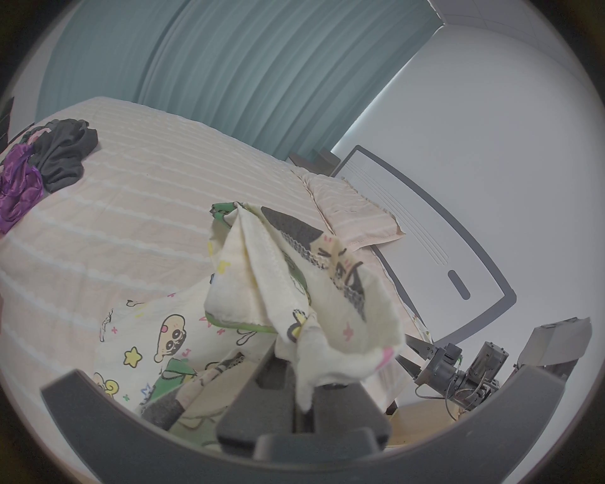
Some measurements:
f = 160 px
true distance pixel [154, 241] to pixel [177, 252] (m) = 0.053
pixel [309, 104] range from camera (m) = 1.151
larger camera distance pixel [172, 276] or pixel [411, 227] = pixel [411, 227]
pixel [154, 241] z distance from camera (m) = 0.244
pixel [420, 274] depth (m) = 0.692
